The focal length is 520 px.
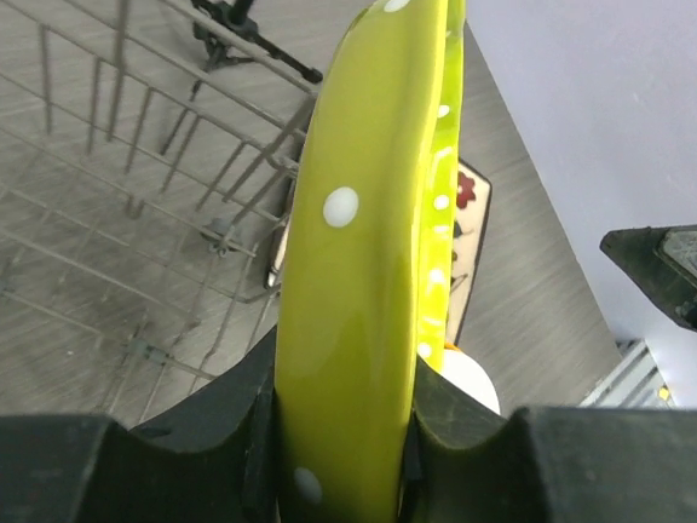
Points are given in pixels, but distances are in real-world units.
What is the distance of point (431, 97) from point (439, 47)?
1.1 centimetres

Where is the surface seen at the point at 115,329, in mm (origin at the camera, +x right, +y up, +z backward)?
(-180, -53, -401)

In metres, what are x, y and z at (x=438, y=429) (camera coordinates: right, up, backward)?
(0.013, -0.024, -0.075)

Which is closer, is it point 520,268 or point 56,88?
point 56,88

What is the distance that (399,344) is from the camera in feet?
0.264

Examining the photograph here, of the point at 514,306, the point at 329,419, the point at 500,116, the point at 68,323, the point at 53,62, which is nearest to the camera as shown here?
the point at 329,419

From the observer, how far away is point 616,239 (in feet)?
1.005

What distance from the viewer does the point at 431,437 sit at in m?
0.069

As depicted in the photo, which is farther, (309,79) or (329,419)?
(309,79)

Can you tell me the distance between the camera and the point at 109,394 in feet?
1.273

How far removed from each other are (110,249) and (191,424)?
0.375 meters

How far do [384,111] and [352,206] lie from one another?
0.055 ft

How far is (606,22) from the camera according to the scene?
0.591m

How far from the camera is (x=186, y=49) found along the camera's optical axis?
0.479m

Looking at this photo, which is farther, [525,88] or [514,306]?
[525,88]

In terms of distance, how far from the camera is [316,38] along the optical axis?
0.559m

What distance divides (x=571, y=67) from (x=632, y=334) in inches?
14.70

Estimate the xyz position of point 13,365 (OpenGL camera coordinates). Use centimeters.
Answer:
(-23.6, -7.3, -36.2)

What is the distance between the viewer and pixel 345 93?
9.0 centimetres

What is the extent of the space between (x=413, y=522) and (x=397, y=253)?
38 millimetres

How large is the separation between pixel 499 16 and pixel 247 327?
0.523m

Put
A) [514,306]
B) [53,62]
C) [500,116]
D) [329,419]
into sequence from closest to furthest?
[329,419] < [53,62] < [514,306] < [500,116]

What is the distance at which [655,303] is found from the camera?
31.6 cm
